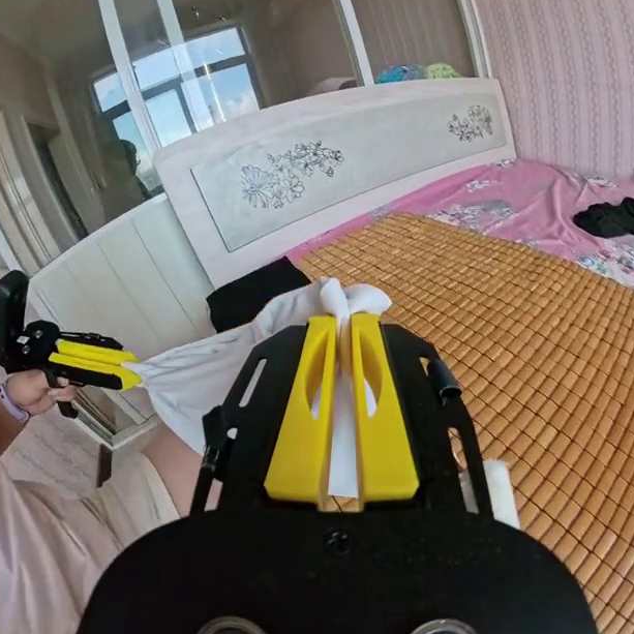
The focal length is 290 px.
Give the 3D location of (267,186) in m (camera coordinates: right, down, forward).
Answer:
(-0.190, -0.481, 1.013)

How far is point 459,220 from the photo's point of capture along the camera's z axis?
0.98 m

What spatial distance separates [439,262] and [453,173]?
2.818ft

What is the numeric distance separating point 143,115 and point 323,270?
885 millimetres

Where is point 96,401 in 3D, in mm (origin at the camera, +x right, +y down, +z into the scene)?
(-1117, 423, 1202)

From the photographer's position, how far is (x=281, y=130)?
95.5cm

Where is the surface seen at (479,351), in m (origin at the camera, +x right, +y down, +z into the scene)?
(0.316, 0.068, 0.511)

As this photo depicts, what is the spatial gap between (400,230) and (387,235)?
0.06m

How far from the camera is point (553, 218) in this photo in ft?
2.61

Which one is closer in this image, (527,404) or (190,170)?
(527,404)

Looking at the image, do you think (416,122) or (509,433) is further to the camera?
(416,122)

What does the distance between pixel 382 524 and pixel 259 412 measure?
44mm

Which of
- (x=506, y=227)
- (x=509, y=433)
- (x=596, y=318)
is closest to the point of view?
(x=509, y=433)

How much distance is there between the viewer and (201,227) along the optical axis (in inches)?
38.64

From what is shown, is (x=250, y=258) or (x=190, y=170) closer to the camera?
(x=190, y=170)

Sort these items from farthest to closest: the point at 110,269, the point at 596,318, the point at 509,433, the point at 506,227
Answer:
the point at 110,269 → the point at 506,227 → the point at 596,318 → the point at 509,433

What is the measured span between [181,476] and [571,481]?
0.59 meters

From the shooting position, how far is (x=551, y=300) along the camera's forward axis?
536 millimetres

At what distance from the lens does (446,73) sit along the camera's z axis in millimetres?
1218

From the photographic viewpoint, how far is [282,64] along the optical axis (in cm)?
91.9

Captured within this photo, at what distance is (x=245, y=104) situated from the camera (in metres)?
0.94

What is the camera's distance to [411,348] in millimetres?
94

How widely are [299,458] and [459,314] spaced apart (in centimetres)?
63.2
